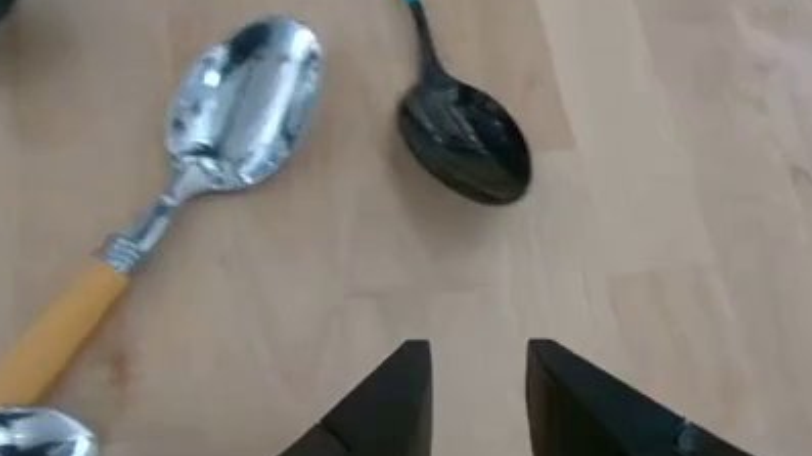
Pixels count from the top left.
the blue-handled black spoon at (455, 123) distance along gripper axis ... 12 centimeters
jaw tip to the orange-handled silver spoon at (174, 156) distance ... 14 centimeters
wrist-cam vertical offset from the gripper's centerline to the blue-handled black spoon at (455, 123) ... Up by 2 centimeters
